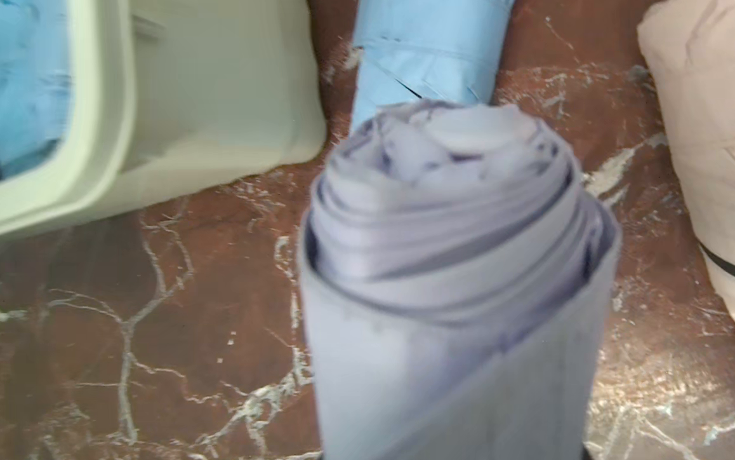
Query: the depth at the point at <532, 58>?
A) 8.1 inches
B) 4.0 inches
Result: A
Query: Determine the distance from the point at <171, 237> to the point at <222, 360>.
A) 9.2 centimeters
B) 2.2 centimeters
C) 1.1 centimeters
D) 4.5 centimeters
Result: A
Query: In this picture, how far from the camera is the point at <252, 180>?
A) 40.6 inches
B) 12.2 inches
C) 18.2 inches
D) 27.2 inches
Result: B
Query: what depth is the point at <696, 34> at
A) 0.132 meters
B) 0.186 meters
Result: A
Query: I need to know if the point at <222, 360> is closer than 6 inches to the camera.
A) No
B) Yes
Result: A
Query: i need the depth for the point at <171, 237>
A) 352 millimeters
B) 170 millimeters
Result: A
